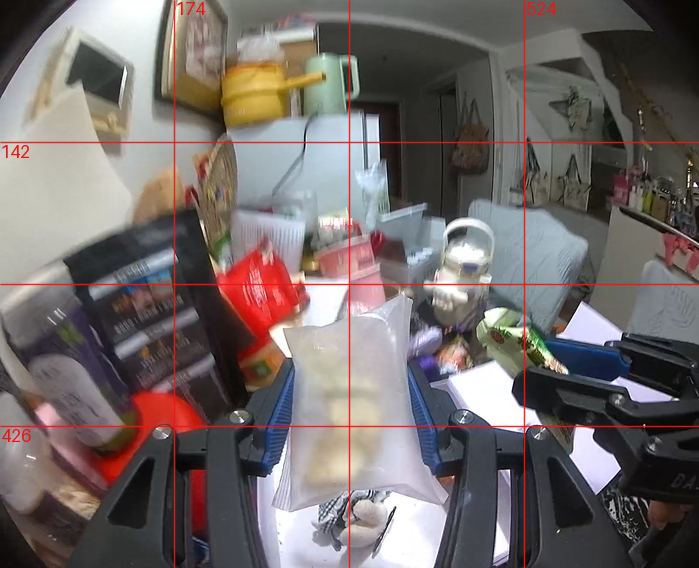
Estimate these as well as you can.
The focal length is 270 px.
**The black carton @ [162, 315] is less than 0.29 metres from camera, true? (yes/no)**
Yes

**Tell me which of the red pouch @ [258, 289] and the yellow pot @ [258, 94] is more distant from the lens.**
The yellow pot

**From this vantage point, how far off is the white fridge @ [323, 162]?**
Roughly 0.796 metres

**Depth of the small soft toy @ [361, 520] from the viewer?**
Roughly 0.157 metres

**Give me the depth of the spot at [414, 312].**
Roughly 0.534 metres

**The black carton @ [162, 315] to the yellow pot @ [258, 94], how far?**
Roughly 0.776 metres

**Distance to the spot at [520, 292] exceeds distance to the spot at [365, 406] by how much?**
Roughly 0.464 metres

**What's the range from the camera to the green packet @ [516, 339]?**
Roughly 0.093 metres

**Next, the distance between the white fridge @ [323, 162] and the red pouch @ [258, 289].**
Roughly 0.601 metres

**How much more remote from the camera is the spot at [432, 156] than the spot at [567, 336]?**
Roughly 2.502 metres

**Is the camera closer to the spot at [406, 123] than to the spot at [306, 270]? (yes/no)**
No

